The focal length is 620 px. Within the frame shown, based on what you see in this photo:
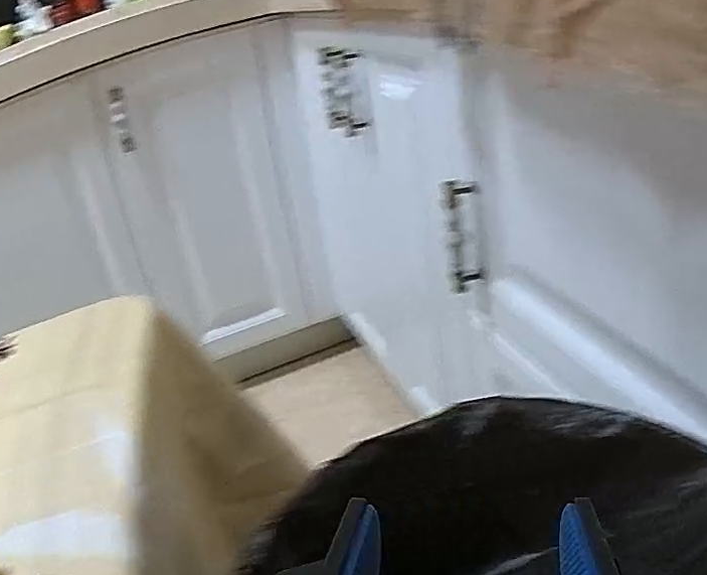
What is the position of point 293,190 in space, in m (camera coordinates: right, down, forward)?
(-0.117, -0.182, 1.165)

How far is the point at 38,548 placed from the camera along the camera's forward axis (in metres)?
0.197

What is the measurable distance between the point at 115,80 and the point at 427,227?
625 mm

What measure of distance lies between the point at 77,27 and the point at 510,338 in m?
1.347

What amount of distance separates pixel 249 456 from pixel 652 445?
0.252 m

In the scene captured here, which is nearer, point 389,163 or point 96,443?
point 96,443

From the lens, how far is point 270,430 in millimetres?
423

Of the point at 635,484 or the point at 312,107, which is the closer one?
the point at 635,484

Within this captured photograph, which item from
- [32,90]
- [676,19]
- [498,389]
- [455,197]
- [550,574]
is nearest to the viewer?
[676,19]

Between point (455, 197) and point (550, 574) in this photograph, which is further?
point (455, 197)

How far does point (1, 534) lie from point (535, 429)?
26.5 centimetres

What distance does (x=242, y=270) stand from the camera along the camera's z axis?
119.9 cm

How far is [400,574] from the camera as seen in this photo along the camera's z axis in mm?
323

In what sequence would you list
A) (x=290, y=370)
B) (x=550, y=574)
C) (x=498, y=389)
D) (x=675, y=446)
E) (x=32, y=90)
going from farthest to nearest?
(x=290, y=370)
(x=32, y=90)
(x=498, y=389)
(x=550, y=574)
(x=675, y=446)

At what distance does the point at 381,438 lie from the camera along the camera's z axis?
0.317 metres

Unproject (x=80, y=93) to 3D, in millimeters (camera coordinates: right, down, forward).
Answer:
(-470, -333, 946)

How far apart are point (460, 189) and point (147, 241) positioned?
718 mm

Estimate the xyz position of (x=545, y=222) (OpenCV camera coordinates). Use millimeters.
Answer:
(150, -54, 473)

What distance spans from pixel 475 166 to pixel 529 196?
0.085 m

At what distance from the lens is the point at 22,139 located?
935 mm

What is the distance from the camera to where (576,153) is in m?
0.408

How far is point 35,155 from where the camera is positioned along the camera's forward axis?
3.138ft

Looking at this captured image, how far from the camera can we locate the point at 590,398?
47.8cm
